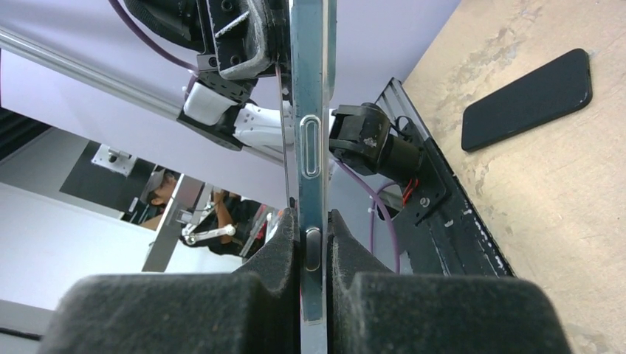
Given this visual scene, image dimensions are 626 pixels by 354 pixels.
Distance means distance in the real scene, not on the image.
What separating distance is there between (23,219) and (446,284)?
3.884 m

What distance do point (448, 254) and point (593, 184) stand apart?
0.159 m

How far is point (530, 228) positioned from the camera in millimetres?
301

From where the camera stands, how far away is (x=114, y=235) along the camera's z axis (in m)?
3.129

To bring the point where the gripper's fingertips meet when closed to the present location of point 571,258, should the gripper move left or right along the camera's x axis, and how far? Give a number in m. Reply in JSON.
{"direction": "right", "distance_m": 0.209}

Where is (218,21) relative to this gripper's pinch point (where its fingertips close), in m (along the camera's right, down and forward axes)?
(-0.057, -0.109, 0.035)

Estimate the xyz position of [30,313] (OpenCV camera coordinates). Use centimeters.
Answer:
(-222.4, 100.8, 244.5)

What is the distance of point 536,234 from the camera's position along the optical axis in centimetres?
29.4

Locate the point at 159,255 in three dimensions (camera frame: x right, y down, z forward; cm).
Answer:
(-60.8, 28.0, 121.7)

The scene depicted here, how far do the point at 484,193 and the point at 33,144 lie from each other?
425.0cm

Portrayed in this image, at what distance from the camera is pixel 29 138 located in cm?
322.6

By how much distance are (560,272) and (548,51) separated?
9.73 inches

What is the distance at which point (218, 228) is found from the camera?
1614 millimetres

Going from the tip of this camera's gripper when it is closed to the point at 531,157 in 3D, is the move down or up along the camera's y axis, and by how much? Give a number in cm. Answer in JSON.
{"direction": "up", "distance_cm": 4.1}

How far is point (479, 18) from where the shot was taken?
1.662 ft

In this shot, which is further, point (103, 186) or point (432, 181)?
point (103, 186)

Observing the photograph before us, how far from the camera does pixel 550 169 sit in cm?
30.4

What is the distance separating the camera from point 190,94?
454mm

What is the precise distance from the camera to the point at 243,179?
3.412ft

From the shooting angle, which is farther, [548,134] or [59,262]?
[59,262]

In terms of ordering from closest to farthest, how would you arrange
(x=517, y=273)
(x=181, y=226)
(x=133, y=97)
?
(x=517, y=273) < (x=133, y=97) < (x=181, y=226)

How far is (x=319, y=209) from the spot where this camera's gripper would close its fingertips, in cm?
5.0

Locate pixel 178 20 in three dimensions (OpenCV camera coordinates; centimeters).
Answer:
(-11.6, -13.4, 26.1)

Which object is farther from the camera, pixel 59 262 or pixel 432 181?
pixel 59 262

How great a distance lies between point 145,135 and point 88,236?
8.990 ft

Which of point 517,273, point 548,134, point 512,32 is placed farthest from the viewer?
point 512,32

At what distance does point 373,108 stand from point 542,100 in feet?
0.635
